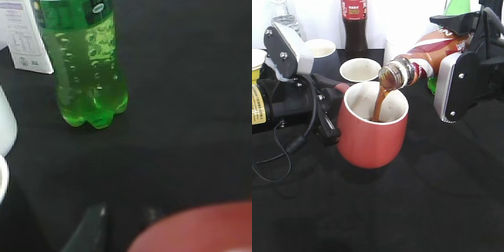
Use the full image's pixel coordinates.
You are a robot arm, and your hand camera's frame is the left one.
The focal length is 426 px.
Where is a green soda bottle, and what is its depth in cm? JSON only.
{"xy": [75, 24], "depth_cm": 30.0}
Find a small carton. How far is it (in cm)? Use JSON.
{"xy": [25, 34], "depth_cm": 43.5}
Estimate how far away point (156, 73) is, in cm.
41.3
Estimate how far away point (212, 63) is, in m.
0.410
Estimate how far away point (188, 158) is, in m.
0.306
